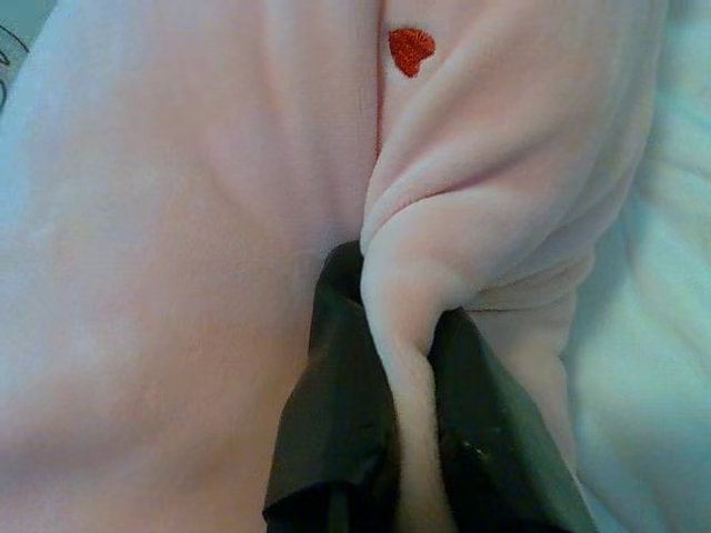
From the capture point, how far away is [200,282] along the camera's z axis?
0.284 feet

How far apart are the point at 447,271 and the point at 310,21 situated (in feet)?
0.178

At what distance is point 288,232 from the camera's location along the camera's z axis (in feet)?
0.304

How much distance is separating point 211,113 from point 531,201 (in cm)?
6.6

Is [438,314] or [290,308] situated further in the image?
[290,308]

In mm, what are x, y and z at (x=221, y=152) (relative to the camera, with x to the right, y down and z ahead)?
(-28, -23, 92)

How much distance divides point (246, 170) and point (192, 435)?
0.052 metres

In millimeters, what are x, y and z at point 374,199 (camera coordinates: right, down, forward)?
(4, -12, 86)

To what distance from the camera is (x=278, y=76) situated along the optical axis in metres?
0.090

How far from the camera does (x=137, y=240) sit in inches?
3.39

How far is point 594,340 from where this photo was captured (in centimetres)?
14.5

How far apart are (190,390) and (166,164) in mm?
45

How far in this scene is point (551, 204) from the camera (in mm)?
81

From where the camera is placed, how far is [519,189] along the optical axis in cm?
7.8

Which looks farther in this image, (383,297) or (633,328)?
(633,328)

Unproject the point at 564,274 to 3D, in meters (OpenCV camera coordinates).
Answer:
(0.054, 0.003, 0.116)

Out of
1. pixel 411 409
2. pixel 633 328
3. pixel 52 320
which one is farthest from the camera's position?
pixel 633 328

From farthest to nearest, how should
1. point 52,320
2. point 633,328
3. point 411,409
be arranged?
point 633,328, point 52,320, point 411,409

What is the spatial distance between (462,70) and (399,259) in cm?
3.5

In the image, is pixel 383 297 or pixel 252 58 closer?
pixel 383 297

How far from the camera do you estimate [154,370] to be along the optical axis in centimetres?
8.1

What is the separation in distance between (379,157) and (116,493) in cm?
7.8

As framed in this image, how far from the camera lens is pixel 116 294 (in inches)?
3.30
